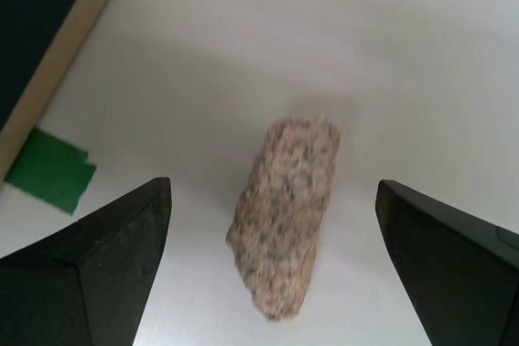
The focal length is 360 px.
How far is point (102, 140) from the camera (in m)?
0.151
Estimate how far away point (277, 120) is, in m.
0.148
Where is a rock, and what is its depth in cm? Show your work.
Position in the image: (272, 236)
Endpoints: (256, 307), (301, 119)
Apparent span = √((301 − 256)² + (307 − 119)²) = 193 px
Real span ≈ 6.3 cm
Depth = focal length × real span ÷ apparent span = 360 × 6.3 ÷ 193 = 11.8 cm
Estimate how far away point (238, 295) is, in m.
0.136
